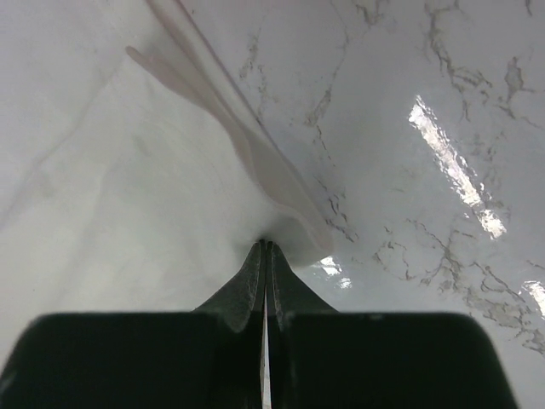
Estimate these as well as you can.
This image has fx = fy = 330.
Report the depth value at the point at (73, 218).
0.18 m
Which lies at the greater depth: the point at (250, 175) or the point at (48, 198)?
the point at (48, 198)
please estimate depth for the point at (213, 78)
0.14 m
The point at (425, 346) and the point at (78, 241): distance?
0.20 m
